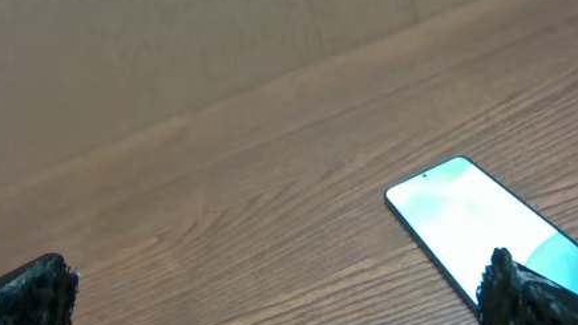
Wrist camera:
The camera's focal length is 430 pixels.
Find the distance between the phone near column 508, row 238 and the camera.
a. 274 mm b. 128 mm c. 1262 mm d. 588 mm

a. 274 mm

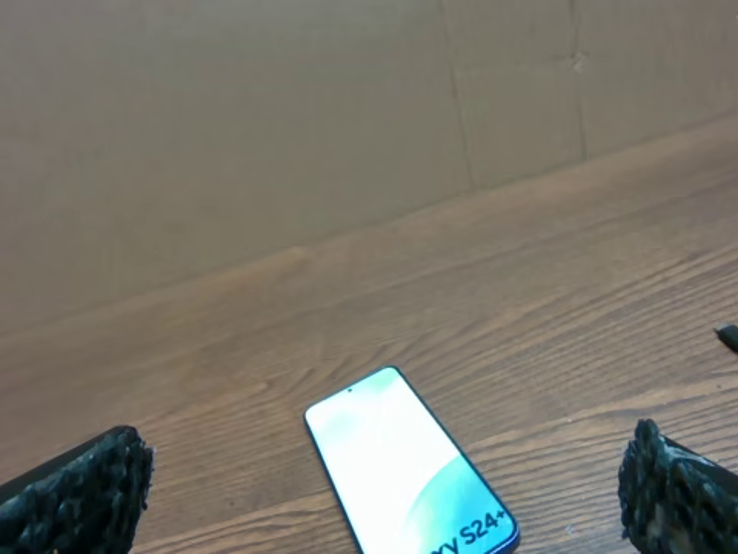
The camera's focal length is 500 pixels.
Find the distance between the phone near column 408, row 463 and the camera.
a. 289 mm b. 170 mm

a. 289 mm

